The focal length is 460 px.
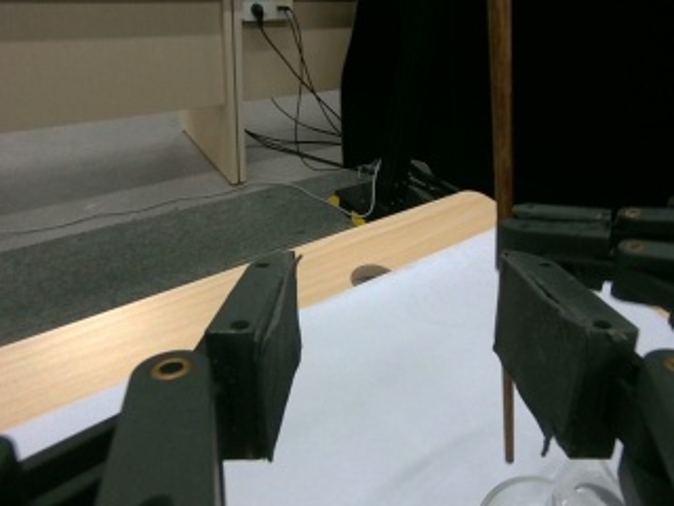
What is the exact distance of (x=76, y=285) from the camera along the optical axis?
1.333m

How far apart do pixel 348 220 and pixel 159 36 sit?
835 millimetres

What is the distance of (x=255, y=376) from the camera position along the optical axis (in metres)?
0.073

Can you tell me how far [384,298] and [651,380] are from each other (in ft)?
1.204

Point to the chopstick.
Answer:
(500, 108)

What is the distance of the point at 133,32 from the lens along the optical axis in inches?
51.79

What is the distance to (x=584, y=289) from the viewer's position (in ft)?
0.268

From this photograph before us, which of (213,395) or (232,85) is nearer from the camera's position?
(213,395)

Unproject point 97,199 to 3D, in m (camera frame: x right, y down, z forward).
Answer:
(-0.853, -0.192, 1.674)

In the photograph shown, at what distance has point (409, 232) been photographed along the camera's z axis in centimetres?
54.7

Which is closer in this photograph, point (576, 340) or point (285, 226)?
point (576, 340)

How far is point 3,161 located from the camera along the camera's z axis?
1.816m

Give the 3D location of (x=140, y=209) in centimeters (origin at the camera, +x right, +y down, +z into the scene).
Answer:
(-69.1, -15.2, 164.1)

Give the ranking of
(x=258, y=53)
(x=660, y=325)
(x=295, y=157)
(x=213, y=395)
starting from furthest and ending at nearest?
(x=295, y=157) → (x=258, y=53) → (x=660, y=325) → (x=213, y=395)

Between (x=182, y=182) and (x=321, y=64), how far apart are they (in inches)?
27.45

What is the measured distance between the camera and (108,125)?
6.991 feet

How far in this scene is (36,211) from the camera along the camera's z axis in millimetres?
1585

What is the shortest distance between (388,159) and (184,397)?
161.9 cm
